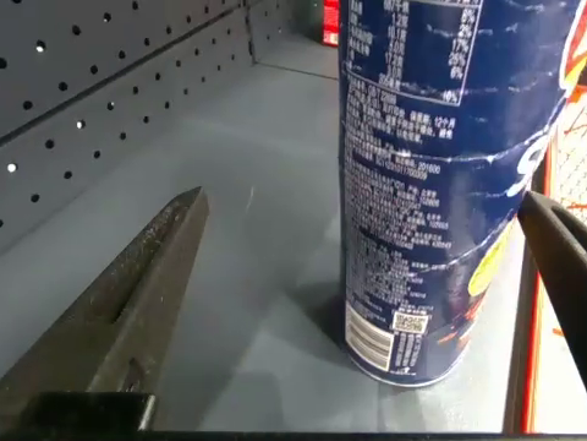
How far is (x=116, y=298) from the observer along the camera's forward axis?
0.087 metres

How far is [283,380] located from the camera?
0.581ft

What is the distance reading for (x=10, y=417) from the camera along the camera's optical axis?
0.213 feet

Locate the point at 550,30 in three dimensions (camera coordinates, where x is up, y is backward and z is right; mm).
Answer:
(37, -75, 50)

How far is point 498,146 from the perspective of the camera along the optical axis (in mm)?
93

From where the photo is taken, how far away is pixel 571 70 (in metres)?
0.084

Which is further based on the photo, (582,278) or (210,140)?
(210,140)

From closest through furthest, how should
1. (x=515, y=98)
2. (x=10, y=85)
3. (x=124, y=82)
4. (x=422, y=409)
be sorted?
(x=515, y=98), (x=422, y=409), (x=10, y=85), (x=124, y=82)

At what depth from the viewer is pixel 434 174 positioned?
0.102 metres

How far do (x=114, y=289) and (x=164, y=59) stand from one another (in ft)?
0.859

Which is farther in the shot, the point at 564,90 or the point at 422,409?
the point at 422,409

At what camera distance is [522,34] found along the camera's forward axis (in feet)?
0.248

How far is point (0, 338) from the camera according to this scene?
0.653 feet

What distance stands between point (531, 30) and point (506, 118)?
0.019 meters

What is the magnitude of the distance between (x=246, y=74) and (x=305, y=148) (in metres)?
0.120

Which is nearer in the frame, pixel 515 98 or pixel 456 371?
pixel 515 98

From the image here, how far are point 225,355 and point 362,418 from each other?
67 millimetres

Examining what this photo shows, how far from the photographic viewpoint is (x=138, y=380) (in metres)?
0.083

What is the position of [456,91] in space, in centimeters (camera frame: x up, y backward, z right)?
(2.8, -8.6, 3.6)

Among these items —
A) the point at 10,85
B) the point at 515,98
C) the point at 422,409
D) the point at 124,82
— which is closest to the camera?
the point at 515,98

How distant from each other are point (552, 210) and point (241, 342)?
0.141 m

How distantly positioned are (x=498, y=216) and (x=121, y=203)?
0.723 ft

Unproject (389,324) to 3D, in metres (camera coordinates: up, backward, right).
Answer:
(-0.039, -0.148, 0.036)
